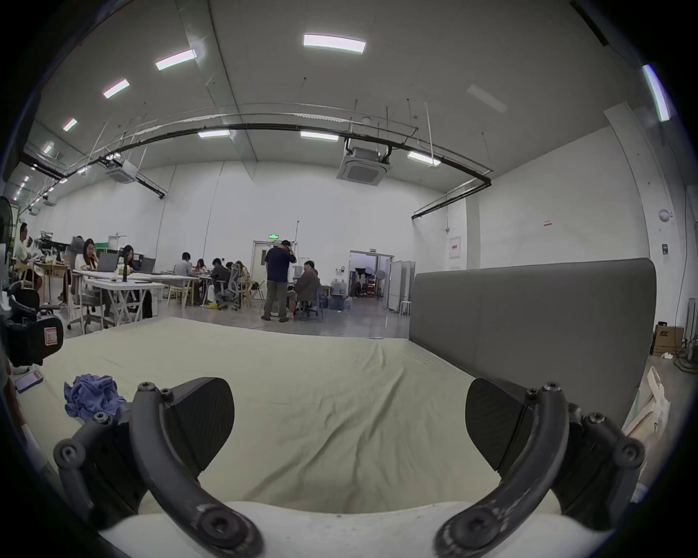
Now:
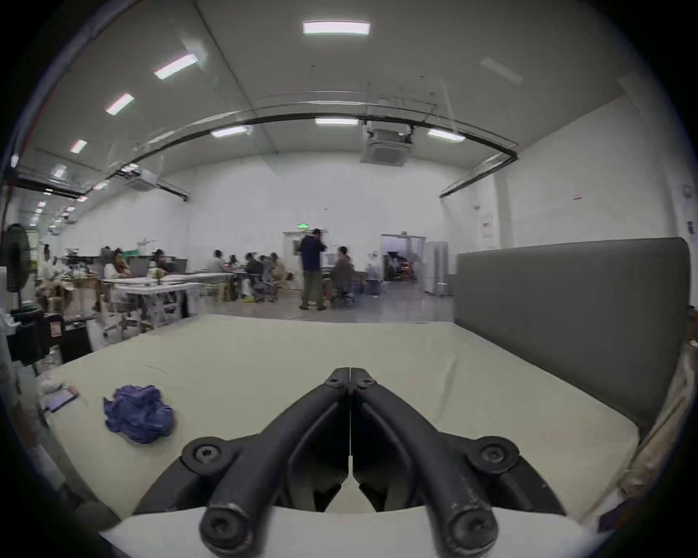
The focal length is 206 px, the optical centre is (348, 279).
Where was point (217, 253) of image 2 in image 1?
[185, 256]
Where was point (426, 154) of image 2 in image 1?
[402, 176]
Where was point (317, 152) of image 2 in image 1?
[296, 164]
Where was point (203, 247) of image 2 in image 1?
[173, 248]
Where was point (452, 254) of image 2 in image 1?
[417, 273]
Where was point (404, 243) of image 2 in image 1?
[372, 261]
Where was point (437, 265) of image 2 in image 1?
[403, 283]
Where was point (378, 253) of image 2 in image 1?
[346, 269]
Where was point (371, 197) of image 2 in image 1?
[343, 213]
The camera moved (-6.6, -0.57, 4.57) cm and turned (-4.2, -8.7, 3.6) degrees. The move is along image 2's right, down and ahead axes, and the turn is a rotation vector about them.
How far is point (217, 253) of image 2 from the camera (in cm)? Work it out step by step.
In image 1: (185, 256)
Lens distortion: too large to triangulate
Estimated depth ≈ 436.6 cm
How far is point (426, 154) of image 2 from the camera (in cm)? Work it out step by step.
In image 1: (402, 176)
Lens distortion: too large to triangulate
Estimated depth ≈ 666.9 cm
